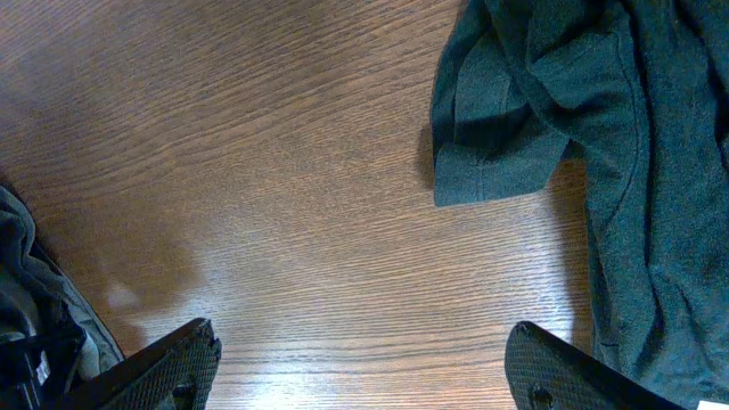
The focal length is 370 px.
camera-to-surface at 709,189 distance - 14.6 cm
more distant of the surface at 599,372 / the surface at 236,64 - the surface at 236,64
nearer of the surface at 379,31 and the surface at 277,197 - the surface at 379,31
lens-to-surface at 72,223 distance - 28.8 cm
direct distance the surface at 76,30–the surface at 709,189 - 34.9 cm
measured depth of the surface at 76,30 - 23.5 cm
